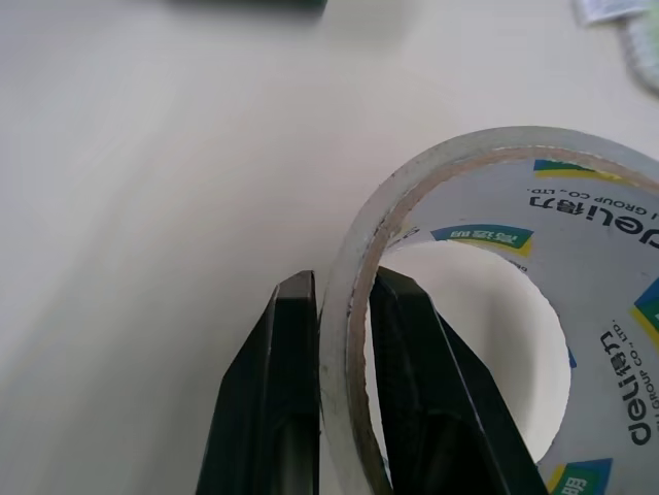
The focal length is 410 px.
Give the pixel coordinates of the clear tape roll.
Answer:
(493, 309)

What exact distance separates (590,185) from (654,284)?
0.029 m

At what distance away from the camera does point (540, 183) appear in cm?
8.7

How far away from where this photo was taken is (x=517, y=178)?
0.086m

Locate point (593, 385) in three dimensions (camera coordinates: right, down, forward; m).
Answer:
(0.073, 0.037, 0.109)

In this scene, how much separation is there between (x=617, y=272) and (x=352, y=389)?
7.4cm

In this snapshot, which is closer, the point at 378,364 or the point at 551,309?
the point at 378,364

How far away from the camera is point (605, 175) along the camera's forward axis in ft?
0.264

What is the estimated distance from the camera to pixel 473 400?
2.38 inches

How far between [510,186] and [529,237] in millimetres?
23

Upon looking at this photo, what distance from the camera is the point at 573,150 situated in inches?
3.12

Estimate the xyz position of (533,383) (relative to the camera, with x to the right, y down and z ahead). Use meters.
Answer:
(0.068, 0.044, 0.131)

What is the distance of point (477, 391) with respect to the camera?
0.061m

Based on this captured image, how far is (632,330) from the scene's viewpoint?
0.320 feet

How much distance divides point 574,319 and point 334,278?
0.081m

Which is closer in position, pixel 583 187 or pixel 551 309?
pixel 583 187

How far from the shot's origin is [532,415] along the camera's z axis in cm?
12.6

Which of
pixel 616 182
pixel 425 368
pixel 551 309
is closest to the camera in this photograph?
pixel 425 368
